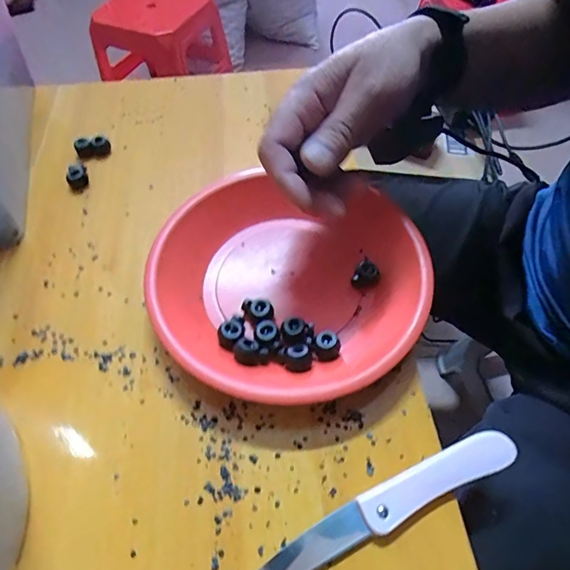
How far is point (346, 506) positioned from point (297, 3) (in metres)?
1.403

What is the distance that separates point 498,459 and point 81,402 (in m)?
0.259

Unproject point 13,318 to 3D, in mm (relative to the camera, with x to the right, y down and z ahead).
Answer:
(-198, 24, 313)

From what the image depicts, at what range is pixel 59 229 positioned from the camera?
359mm

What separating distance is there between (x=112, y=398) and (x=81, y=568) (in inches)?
3.67

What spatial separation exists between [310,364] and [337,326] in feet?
0.128

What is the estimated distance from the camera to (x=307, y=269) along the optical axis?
0.332m

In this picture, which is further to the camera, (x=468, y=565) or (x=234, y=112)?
(x=234, y=112)

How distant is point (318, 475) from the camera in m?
0.254

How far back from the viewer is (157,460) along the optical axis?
0.260 meters

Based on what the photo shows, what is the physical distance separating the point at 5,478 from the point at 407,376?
0.249m

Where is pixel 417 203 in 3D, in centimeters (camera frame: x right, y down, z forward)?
(15.8, -9.8, 51.2)

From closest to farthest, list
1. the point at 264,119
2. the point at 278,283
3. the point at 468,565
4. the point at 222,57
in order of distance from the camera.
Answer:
1. the point at 468,565
2. the point at 278,283
3. the point at 264,119
4. the point at 222,57

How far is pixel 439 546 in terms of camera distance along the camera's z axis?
0.766 ft

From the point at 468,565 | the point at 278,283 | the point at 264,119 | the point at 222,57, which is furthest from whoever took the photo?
the point at 222,57

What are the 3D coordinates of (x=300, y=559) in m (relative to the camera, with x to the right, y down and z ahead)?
(0.008, 0.145, 0.227)

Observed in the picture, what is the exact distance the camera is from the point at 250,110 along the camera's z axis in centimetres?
44.4

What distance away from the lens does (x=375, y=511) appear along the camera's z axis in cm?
23.6

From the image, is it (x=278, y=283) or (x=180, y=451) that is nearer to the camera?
(x=180, y=451)

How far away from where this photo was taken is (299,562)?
226 millimetres

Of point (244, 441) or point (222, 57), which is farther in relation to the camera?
point (222, 57)

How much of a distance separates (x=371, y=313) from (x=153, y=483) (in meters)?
0.179

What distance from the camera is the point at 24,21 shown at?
107.0cm
